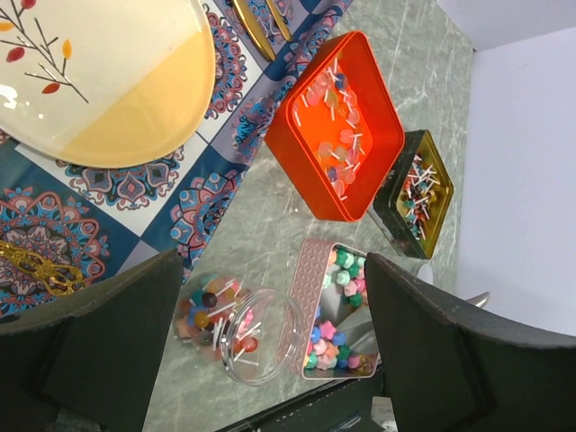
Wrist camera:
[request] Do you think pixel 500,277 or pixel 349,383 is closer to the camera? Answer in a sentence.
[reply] Looking at pixel 500,277 and pixel 349,383, the camera sits closer to pixel 349,383.
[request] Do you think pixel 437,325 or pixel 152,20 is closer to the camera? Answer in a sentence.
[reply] Looking at pixel 437,325 and pixel 152,20, the camera sits closer to pixel 437,325.
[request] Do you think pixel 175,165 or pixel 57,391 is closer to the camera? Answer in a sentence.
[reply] Looking at pixel 175,165 and pixel 57,391, the camera sits closer to pixel 57,391.
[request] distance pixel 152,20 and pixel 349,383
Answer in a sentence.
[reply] As the crow flies, pixel 152,20 to pixel 349,383 is 55.6 centimetres.
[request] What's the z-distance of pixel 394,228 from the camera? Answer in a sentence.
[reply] The distance from the camera to pixel 394,228 comes out to 58.2 centimetres.
